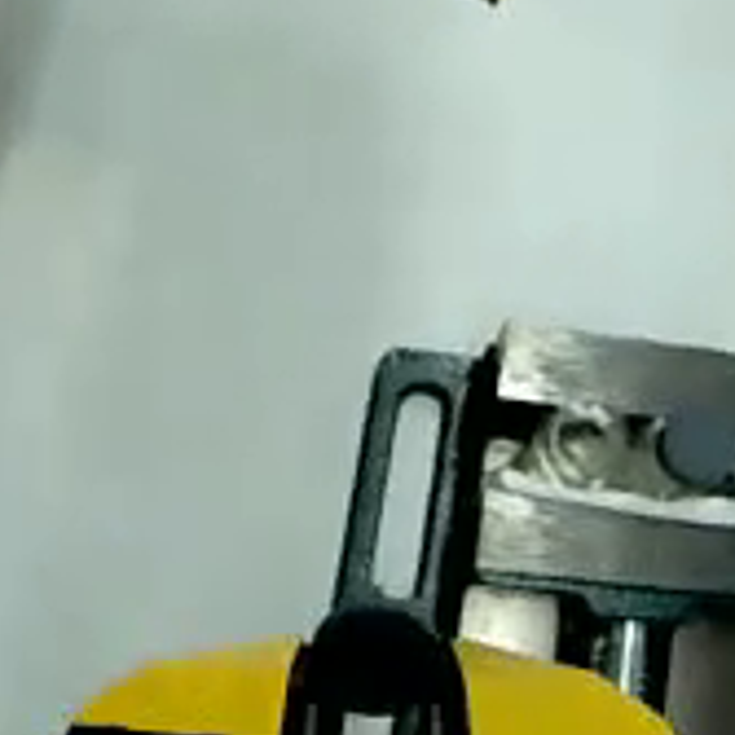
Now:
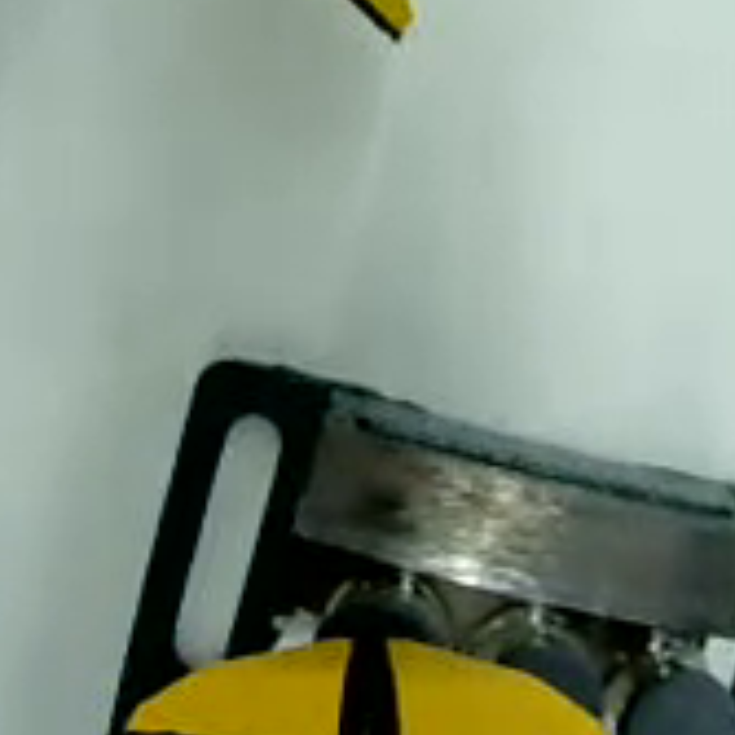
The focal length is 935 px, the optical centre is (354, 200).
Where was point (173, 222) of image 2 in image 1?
[336, 269]
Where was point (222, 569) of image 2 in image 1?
[407, 513]
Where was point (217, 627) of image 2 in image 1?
[408, 561]
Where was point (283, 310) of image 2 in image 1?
[426, 319]
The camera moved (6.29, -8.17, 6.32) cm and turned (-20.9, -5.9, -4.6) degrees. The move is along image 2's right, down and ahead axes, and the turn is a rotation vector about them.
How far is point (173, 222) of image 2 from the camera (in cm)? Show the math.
Match in image 1: (336, 269)
Lens distortion: small
Without the rotation = (336, 269) rotated by (20.9, 5.9, 4.6) degrees = (443, -78)
Disparity in y = -78 − 222 = -300 px
Pixels from centre = -78 − 200 = -278 px
Depth = (focal length × move down − pixels from centre × move ahead) ÷ disparity = (935 × (-8.17) − (-278) × 6.32) ÷ (-300) = (-7638.95 − (-1756.96)) ÷ (-300) = -5881.99 ÷ (-300) = 19.6 cm
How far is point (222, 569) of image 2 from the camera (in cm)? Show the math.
Match in image 1: (407, 513)
Lens distortion: too large to triangulate
Estimated depth ≈ 18.2 cm
